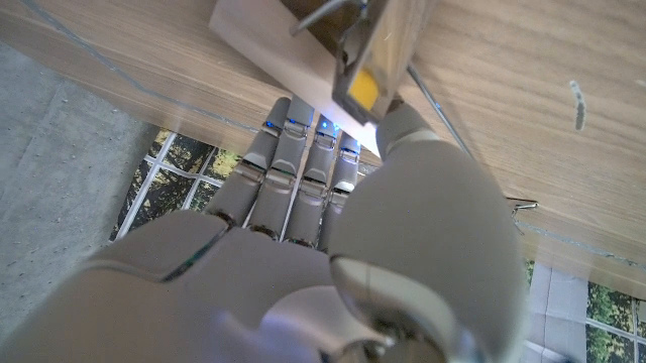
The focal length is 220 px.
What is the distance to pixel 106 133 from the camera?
49.7cm

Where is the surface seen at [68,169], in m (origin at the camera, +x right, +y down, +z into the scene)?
(-0.518, -0.036, 0.449)

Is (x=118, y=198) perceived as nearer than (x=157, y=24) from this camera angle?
No

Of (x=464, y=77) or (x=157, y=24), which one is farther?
(x=157, y=24)

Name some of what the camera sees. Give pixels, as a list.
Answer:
- stick (302, 45)

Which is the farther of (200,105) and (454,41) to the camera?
(200,105)

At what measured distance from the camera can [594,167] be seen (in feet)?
0.448

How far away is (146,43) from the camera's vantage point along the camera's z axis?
180 millimetres

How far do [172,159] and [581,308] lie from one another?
106.0 centimetres

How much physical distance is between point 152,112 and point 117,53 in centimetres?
23.6

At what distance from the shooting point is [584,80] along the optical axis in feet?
0.288

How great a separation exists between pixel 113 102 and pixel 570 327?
113.1 centimetres

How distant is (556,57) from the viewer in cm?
8.3

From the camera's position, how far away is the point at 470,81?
4.19 inches

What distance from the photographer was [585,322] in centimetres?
54.9

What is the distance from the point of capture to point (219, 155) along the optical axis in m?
0.552

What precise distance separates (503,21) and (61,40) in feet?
1.273

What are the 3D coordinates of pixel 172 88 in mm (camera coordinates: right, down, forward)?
(-179, -108, 259)
